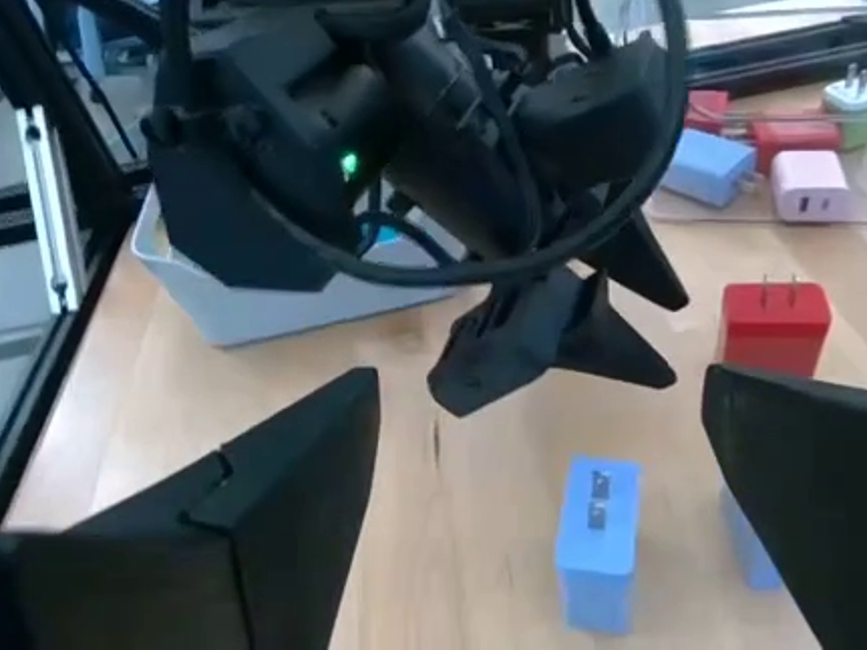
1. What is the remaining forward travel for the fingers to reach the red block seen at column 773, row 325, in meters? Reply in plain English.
About 0.184 meters along the axis.
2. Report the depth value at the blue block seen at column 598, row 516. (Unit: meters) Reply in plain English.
Its depth is about 0.242 meters.
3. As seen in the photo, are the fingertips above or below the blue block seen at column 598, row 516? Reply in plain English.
The fingertips appear above the blue block seen at column 598, row 516 in the photo.
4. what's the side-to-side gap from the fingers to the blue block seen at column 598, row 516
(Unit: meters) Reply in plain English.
0.030 meters to the right.
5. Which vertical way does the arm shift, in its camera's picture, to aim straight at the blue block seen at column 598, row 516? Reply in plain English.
Camera frame says down.
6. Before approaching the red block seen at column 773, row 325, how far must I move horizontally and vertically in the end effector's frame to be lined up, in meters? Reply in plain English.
Go 0.122 meters to the right and 0.068 meters down.
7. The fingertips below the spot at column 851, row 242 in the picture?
Yes.
